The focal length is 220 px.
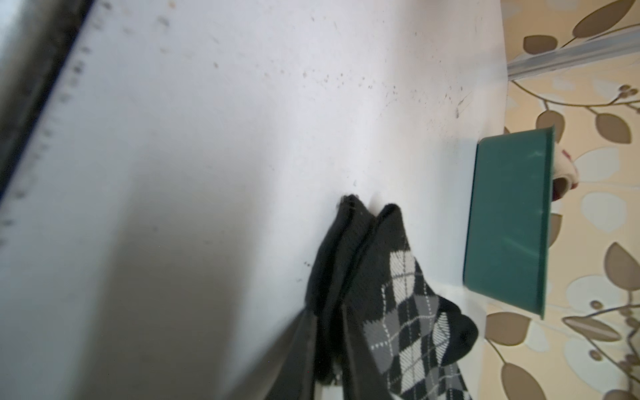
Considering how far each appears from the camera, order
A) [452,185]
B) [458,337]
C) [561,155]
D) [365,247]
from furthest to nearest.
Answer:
[561,155] > [452,185] > [458,337] > [365,247]

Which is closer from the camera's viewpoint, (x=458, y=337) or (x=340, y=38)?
(x=340, y=38)

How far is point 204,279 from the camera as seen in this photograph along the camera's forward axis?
6.6cm

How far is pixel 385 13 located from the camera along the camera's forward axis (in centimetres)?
13.2

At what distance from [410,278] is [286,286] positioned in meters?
0.096

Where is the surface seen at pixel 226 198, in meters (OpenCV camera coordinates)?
(-0.031, 0.001, 0.069)

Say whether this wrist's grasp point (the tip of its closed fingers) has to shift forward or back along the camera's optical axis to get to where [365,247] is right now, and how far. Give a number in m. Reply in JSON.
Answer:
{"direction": "forward", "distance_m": 0.021}

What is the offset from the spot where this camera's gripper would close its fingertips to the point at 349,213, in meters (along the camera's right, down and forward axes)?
(0.012, -0.042, 0.018)

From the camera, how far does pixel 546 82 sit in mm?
604

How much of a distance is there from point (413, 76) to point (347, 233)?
0.408 feet

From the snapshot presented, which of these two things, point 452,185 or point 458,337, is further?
point 452,185

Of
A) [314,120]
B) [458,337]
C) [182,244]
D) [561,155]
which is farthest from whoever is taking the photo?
[561,155]

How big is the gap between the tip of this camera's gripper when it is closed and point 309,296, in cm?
1.2

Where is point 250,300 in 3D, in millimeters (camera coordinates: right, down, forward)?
(-27, 34, 77)

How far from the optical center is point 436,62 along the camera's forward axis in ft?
0.649

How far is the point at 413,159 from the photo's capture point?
6.79 inches

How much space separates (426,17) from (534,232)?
0.262 metres

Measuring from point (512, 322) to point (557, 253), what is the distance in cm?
18.0

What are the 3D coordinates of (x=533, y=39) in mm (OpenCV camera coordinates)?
(523, -370, 572)

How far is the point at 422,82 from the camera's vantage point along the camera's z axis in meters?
0.178

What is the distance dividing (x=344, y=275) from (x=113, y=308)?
8.1 cm

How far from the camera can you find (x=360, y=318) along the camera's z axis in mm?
111

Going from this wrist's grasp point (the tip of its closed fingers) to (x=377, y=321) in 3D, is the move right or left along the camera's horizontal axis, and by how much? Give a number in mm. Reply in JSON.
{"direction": "right", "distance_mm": 28}

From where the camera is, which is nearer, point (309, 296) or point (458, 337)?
point (309, 296)

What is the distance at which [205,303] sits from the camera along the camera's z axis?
0.066 m

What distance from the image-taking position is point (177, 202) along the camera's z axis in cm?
6.0
